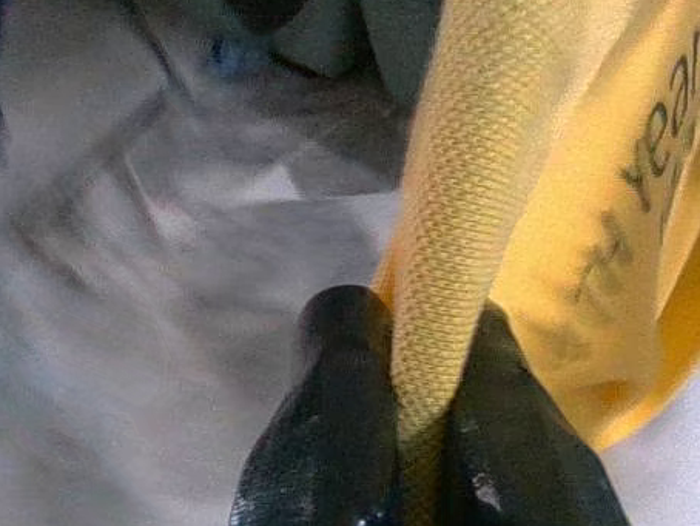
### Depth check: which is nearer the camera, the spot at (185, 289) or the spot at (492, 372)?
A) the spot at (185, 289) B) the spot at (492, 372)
B

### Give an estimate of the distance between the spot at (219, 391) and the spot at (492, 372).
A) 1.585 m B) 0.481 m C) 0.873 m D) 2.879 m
C

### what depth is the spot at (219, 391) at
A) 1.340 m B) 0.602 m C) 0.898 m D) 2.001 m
C

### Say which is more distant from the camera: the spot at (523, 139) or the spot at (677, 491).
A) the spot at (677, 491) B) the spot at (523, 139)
A

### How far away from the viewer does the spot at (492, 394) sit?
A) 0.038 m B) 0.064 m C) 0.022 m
B

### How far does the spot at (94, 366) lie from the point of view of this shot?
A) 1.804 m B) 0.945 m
B

